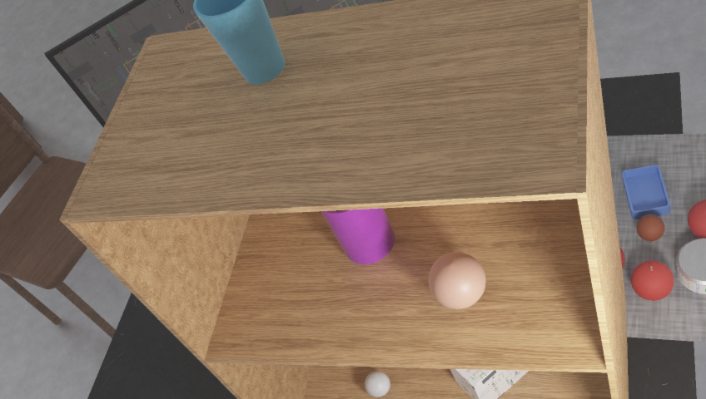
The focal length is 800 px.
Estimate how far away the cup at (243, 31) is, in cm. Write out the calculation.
Physical span ≈ 5.6 cm
Opposite edges: (222, 48), (267, 14)
Span in the image = √((267 − 222)² + (48 − 14)²) = 56 px
Distance = focal length × physical span / span in the image = 800 × 5.6 / 56 = 80.0 cm
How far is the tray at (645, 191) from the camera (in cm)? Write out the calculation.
Physical span ≈ 6.2 cm
Opposite edges: (627, 197), (664, 187)
Span in the image = √((664 − 627)² + (197 − 187)²) = 38 px
Distance = focal length × physical span / span in the image = 800 × 6.2 / 38 = 130.5 cm
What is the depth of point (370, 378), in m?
1.236
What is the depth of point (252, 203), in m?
0.725
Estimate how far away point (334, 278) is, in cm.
103.6
